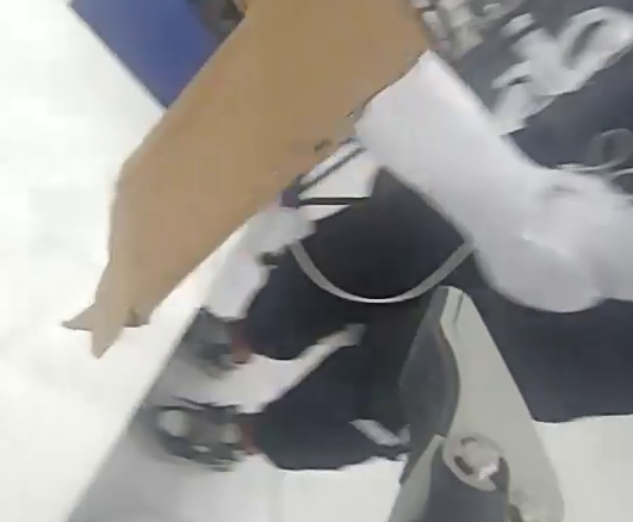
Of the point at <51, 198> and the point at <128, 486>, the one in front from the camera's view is the point at <51, 198>.
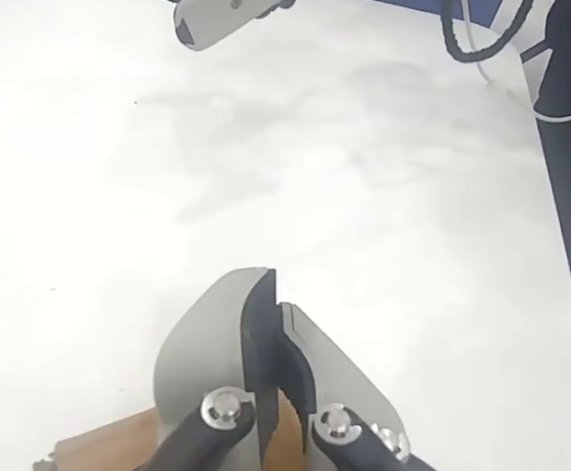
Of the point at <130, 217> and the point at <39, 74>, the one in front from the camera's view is the point at <130, 217>.
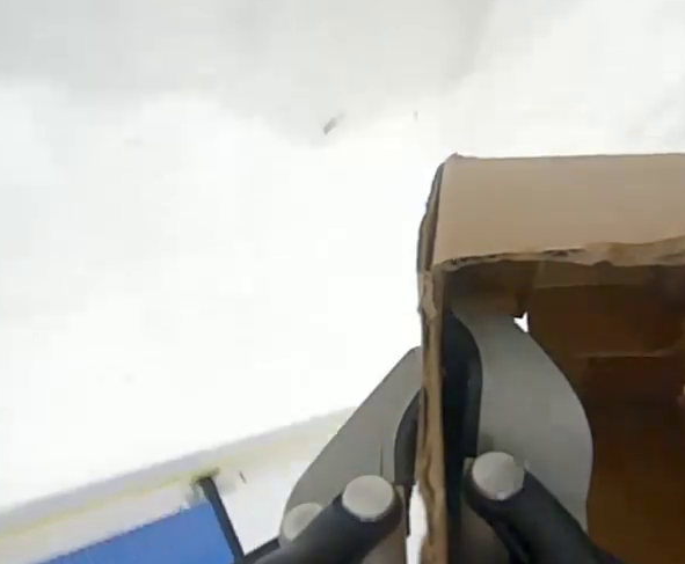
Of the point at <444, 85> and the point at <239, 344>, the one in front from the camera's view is the point at <444, 85>.
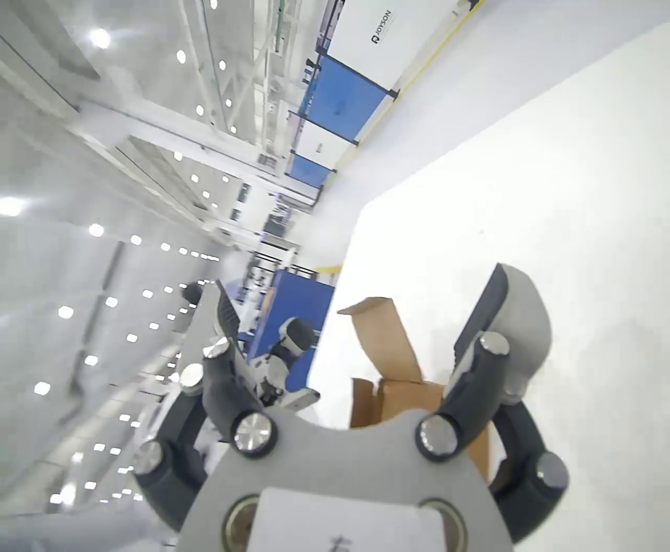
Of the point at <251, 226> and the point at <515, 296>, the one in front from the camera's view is the point at <515, 296>.
